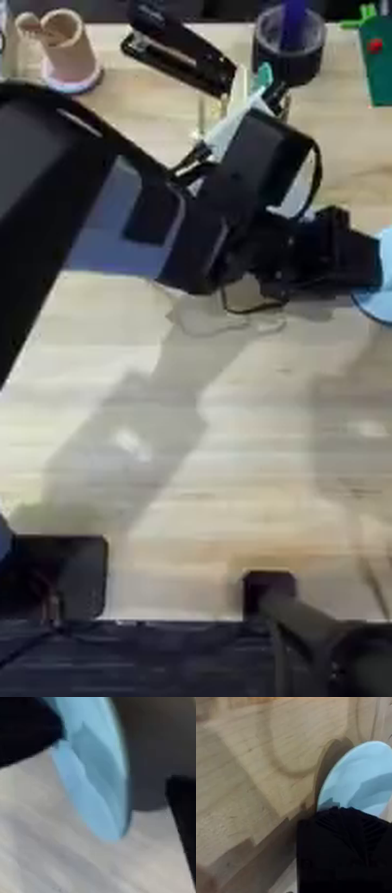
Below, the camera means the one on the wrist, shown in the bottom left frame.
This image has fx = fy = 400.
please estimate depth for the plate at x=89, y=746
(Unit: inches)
8.1 inches
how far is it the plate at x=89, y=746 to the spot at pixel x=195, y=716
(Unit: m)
0.055 meters
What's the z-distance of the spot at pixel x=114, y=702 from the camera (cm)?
21.9 centimeters
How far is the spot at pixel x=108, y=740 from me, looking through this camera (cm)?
17.4 centimeters
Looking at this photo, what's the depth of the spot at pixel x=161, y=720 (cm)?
20.4 centimeters
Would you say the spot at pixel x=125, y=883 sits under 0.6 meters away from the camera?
yes
